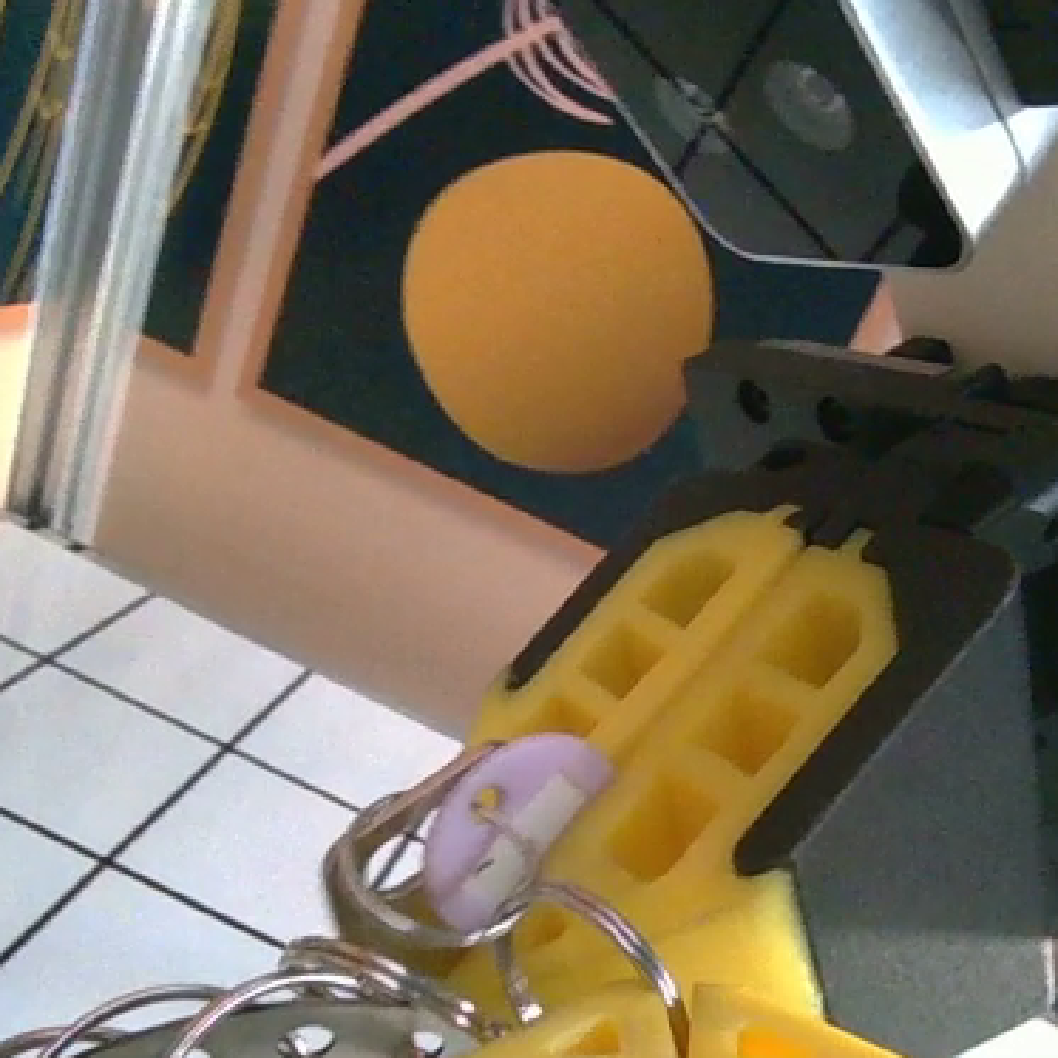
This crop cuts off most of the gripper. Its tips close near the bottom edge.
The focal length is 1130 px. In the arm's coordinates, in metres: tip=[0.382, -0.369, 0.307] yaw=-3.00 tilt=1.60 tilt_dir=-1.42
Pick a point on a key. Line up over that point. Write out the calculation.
Key: at (509, 812)
Spot straight below the gripper: below the image
Error right in the image: about -0.018 m
Error up in the image: about 0.022 m
Image right, in the arm's axes = (cos(yaw), sin(yaw)) = (cos(-3.00), sin(-3.00)) = (-0.990, -0.141)
Image up, in the arm's axes = (-sin(yaw), cos(yaw)) = (0.141, -0.990)
Move = error right * image right + error up * image up = -0.018 * (-0.990, -0.141) + 0.022 * (0.141, -0.990) = (0.021, -0.019) m
Target = tip + move = (0.382, -0.369) + (0.021, -0.019) = (0.403, -0.388) m
Distance to move = sqrt(0.021^2 + (-0.019)^2) = 0.028 m
Lined up already (within 0.02 m)? 0.028 >= 0.02, so no
